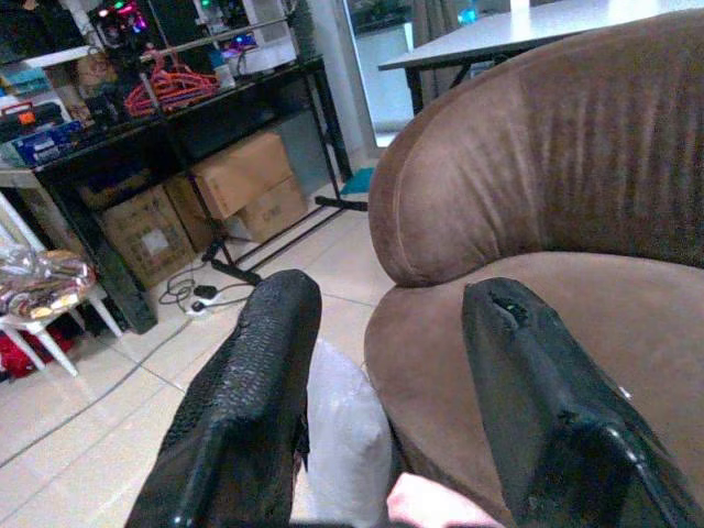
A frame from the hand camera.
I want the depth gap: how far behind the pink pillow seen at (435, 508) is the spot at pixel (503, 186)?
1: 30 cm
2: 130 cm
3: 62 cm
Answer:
1
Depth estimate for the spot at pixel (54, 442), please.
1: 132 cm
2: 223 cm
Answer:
1
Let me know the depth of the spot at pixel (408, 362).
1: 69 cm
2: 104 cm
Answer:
1
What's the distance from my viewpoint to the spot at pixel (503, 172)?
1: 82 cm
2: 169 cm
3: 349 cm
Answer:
1
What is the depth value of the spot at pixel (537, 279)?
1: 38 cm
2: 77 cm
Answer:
2
